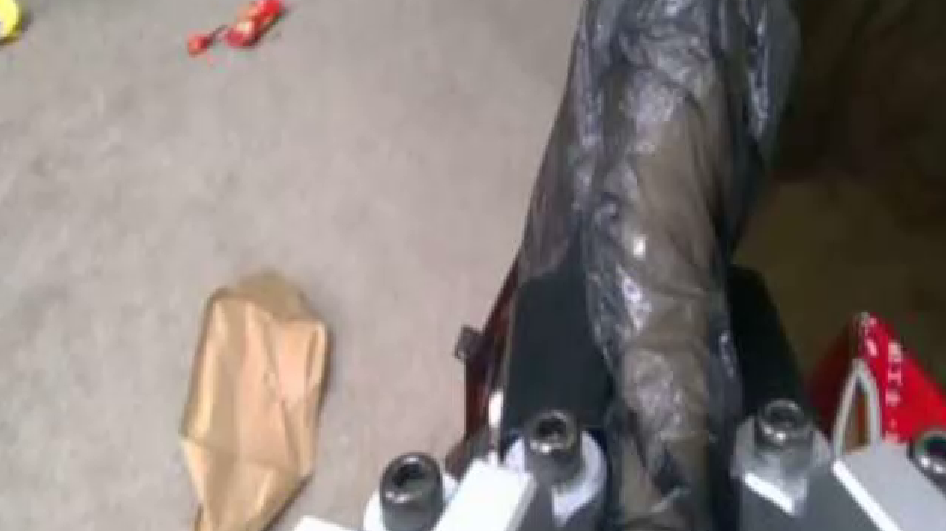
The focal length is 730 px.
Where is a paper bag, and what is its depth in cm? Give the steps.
Position in the image: (260, 372)
Edges: (183, 418), (315, 435)
Span in pixels = √((315 − 183)² + (435 − 418)²) = 133 px
True span ≈ 11.6 cm
Depth = focal length × true span ÷ span in pixels = 730 × 11.6 ÷ 133 = 63.7 cm
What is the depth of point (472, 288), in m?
0.673
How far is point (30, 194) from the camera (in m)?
0.840
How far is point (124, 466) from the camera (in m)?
0.615
